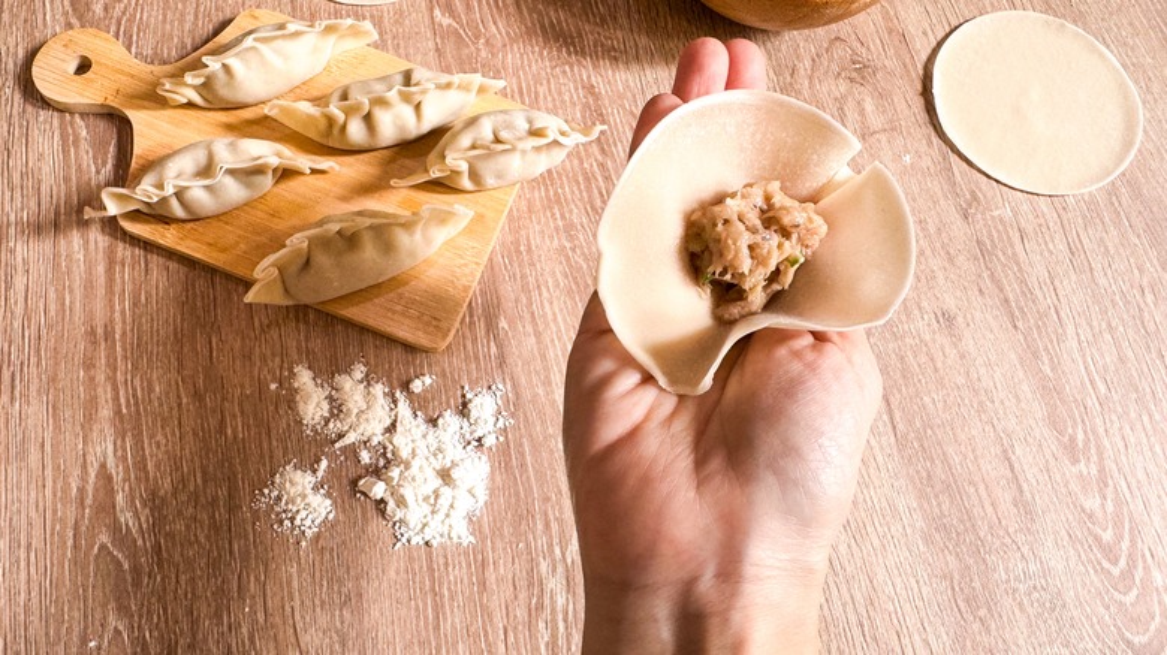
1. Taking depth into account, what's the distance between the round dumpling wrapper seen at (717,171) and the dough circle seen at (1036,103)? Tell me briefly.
Approximately 19.3 cm.
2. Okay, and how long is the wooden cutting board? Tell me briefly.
18.1 cm.
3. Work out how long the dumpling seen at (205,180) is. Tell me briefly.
It's 8.8 cm long.
